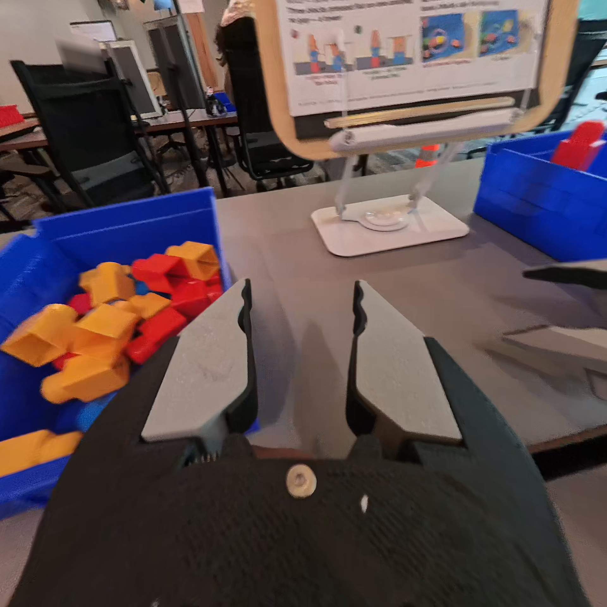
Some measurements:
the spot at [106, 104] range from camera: 123.3cm.
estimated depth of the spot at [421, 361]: 8.1cm.
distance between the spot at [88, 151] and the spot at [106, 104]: 24.1cm.
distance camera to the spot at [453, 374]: 7.7cm.
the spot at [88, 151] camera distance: 124.9cm.
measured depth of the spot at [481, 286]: 30.9cm.
